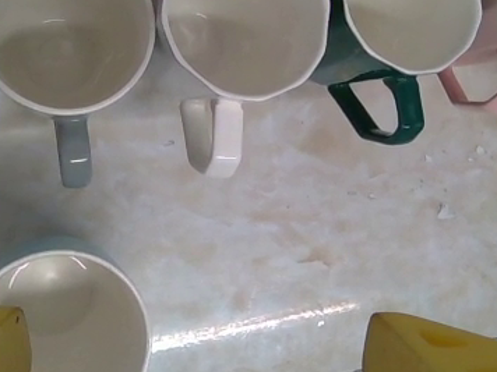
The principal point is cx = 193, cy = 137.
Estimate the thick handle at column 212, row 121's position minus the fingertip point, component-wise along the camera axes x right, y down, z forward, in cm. (0.9, -4.1, 16.7)
